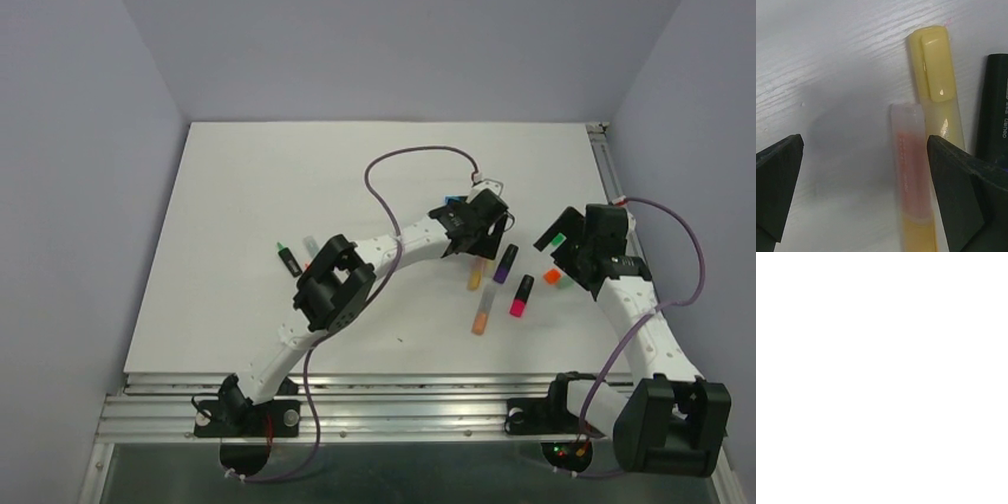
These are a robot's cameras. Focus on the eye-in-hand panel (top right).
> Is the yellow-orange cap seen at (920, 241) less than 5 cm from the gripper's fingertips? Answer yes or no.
No
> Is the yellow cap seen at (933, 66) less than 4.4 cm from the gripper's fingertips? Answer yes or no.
No
